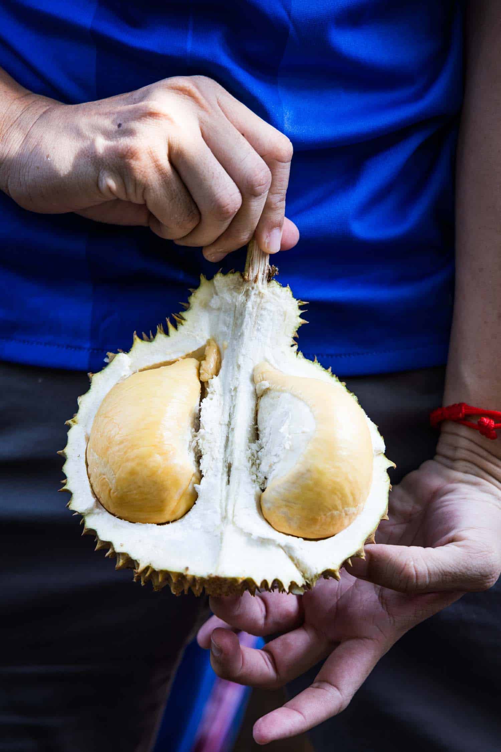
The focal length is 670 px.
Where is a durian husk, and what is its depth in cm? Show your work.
Location: (184, 577)
Endpoints: (205, 592), (250, 243)
Span in pixels = sqrt((250 - 205)**2 + (592 - 243)**2) = 352 px
Real span ~ 16.6 cm
Depth = focal length * real span / span in pixels = 670 * 16.6 / 352 = 31.6 cm
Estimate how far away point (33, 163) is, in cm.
34.1
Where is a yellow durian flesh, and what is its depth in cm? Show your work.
Location: (320, 459)
Endpoints: (317, 380), (320, 537)
Span in pixels = sqrt((320 - 317)**2 + (537 - 380)**2) = 157 px
Real span ~ 7.6 cm
Depth = focal length * real span / span in pixels = 670 * 7.6 / 157 = 32.4 cm
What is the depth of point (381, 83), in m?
0.391
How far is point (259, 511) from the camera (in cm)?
34.4
